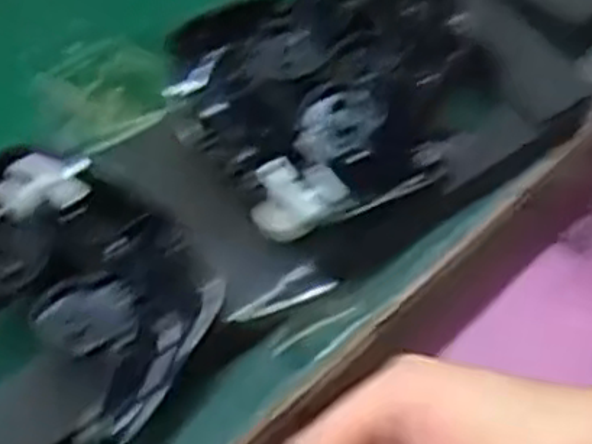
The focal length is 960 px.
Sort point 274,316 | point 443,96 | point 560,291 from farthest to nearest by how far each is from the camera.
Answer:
point 560,291 → point 443,96 → point 274,316

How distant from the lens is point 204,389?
0.454m

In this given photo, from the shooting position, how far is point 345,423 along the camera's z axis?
0.364m

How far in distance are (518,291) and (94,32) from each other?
0.300 m

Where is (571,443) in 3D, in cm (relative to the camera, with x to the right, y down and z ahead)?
(9.5, 7.7, 33.2)

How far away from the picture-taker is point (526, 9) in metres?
0.527

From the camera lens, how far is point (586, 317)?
0.556 m

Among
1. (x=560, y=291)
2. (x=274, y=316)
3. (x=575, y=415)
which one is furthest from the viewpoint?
(x=560, y=291)

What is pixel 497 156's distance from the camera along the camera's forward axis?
484 millimetres

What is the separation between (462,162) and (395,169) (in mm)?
41

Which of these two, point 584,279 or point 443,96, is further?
point 584,279

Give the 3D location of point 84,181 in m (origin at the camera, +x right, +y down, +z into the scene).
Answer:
(-0.099, -0.019, 0.457)

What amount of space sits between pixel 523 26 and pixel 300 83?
0.134 meters

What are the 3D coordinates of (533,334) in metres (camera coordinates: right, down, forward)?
(0.137, 0.065, 0.552)

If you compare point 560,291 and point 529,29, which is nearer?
point 529,29

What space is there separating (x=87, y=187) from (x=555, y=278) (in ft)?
0.939

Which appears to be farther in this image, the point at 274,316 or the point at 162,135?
the point at 162,135

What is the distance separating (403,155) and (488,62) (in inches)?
2.79

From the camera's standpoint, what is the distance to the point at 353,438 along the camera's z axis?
362 millimetres

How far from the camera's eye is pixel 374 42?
1.609 ft

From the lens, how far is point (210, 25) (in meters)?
0.484

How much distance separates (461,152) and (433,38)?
0.065m

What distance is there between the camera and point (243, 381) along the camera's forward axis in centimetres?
45.8
